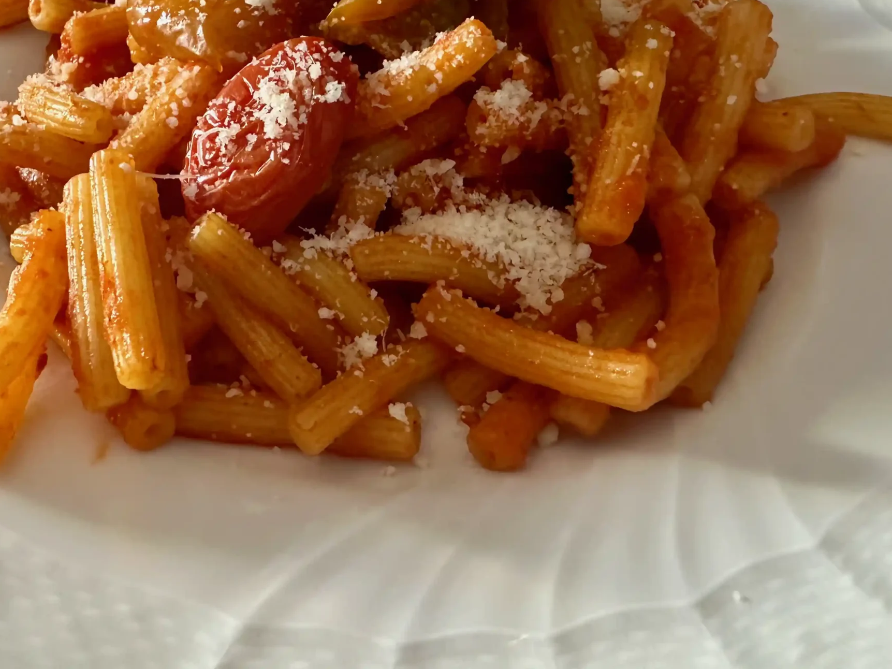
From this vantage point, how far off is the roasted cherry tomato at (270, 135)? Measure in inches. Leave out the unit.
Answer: 10.2
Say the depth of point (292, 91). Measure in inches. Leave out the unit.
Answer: 10.3
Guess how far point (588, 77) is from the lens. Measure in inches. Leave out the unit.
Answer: 11.0
